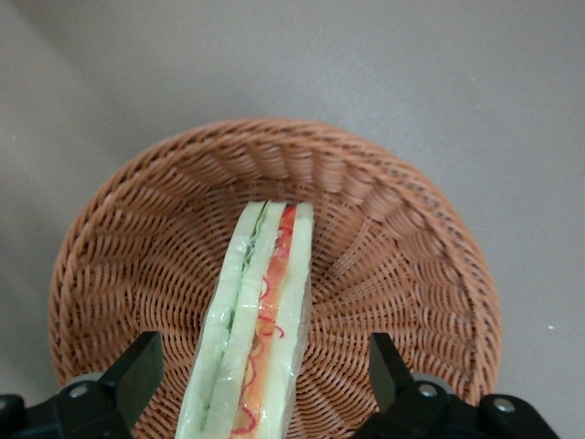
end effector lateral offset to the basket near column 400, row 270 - 0.089 m to the right
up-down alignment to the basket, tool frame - 0.004 m up
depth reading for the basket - 0.256 m
